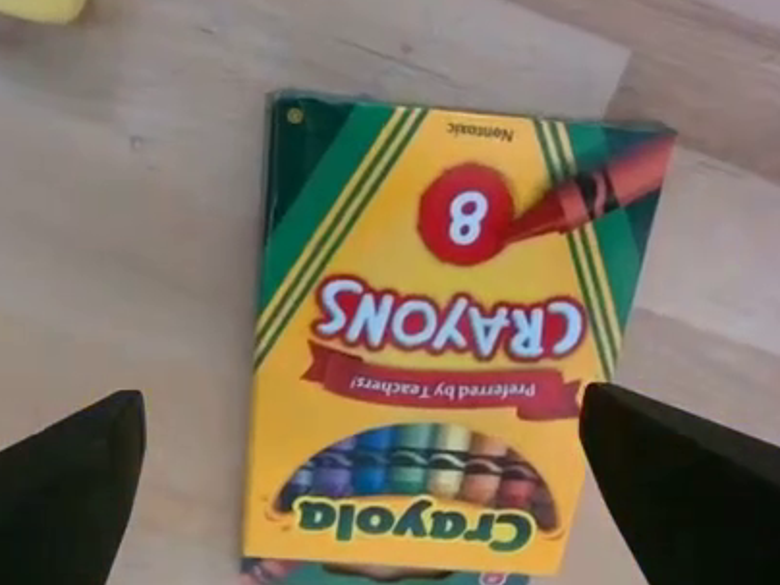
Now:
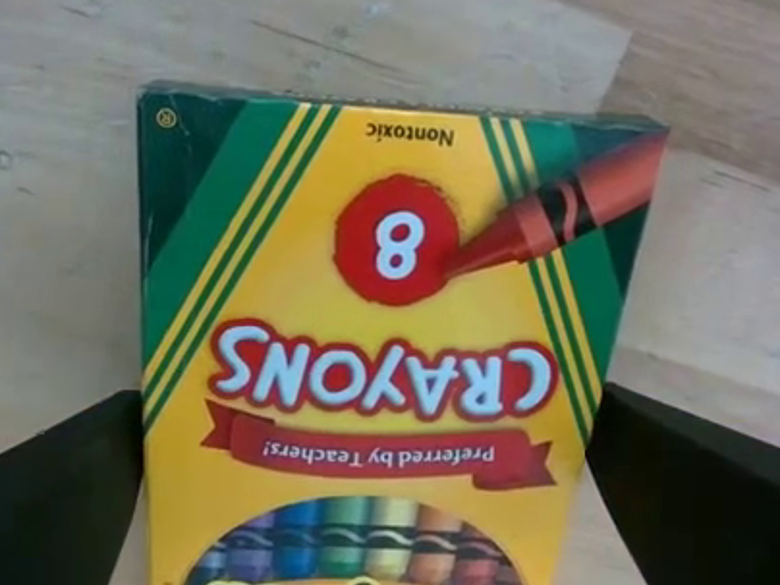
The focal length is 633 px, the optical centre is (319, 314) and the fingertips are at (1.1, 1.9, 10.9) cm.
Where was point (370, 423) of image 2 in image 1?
[437, 361]
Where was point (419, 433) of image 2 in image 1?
[476, 370]
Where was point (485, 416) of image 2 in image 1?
[529, 357]
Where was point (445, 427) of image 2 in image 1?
[497, 366]
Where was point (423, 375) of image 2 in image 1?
[481, 323]
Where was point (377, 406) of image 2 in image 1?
[444, 347]
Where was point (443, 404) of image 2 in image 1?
[496, 347]
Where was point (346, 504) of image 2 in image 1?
[414, 431]
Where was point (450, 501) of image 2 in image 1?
[498, 429]
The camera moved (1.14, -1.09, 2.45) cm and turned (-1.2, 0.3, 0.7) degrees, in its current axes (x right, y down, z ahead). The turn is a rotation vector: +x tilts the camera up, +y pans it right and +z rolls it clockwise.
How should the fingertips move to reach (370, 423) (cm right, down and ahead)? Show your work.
In image 1: (437, 361)
Lens distortion: small
Without the rotation = (437, 361) rotated by (1.2, -0.3, -0.7) degrees = (434, 346)
Shift in y = 346 - 423 = -77 px
Pixels from centre = 346 - 314 = 32 px
Depth = (focal length · move down - pixels from centre · move ahead) / shift = (633 · (-1.09) - 32 · 2.45) / (-77) = (-689.97 - 78.4) / (-77) = -768.37 / (-77) = 10.0 cm
Right of the camera = (x - centre x) · depth / focal length = (370 - 319) · 10.0 / 633 = 0.8 cm
Down from the camera = (y - centre y) · depth / focal length = (423 - 314) · 10.0 / 633 = 1.7 cm
From the fingertips = (right, down, depth) - fingertips = (0.8, 1.7, 10.0) - (1.1, 1.9, 10.9) = (-0.3, -0.2, -0.9) cm
Between the fingers? yes
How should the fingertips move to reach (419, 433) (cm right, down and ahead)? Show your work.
In image 1: (476, 370)
Lens distortion: small
Without the rotation = (476, 370) rotated by (1.2, -0.3, -0.7) degrees = (473, 355)
Shift in y = 355 - 433 = -78 px
Pixels from centre = 355 - 314 = 41 px
Depth = (focal length · move down - pixels from centre · move ahead) / shift = (633 · (-1.09) - 41 · 2.45) / (-78) = (-689.97 - 100.45) / (-78) = -790.42 / (-78) = 10.1 cm
Right of the camera = (x - centre x) · depth / focal length = (419 - 319) · 10.1 / 633 = 1.6 cm
Down from the camera = (y - centre y) · depth / focal length = (433 - 314) · 10.1 / 633 = 1.9 cm
From the fingertips = (right, down, depth) - fingertips = (1.6, 1.9, 10.1) - (1.1, 1.9, 10.9) = (0.5, 0.0, -0.8) cm
Between the fingers? yes
